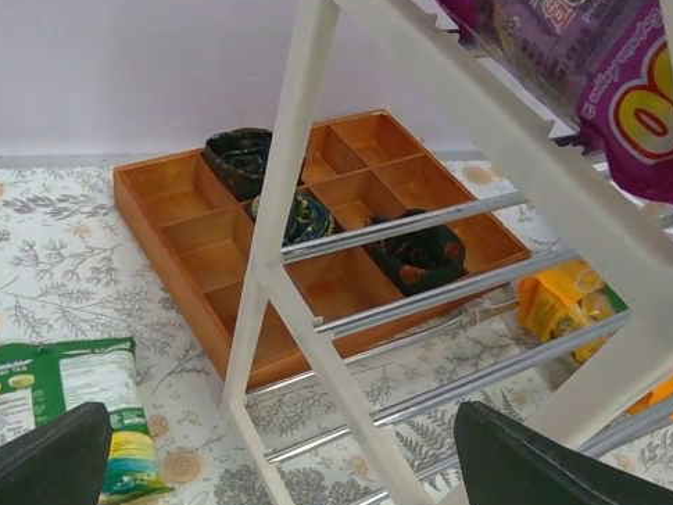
Does the end effector have to travel left to line up with the magenta candy bag at (579, 42)?
A) Yes
B) No
B
Moving forward 6 in along where it's aimed, does the hand stay short of the magenta candy bag at (579, 42)?
A) No
B) Yes
A
